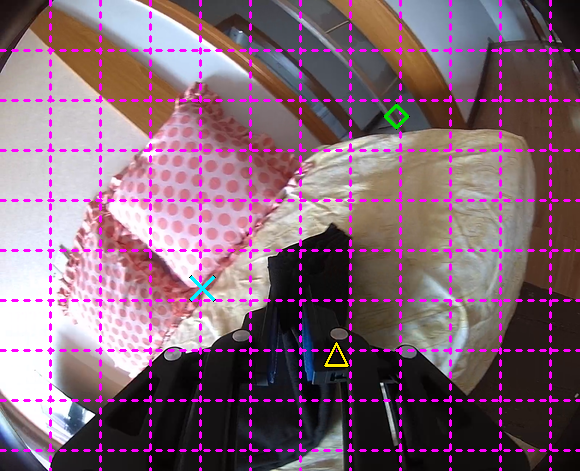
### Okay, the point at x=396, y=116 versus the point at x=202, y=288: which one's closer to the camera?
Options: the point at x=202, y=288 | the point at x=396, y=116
the point at x=202, y=288

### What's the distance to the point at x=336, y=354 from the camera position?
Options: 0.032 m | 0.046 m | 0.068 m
0.068 m

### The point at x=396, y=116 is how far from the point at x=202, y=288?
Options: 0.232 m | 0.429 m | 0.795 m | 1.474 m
1.474 m

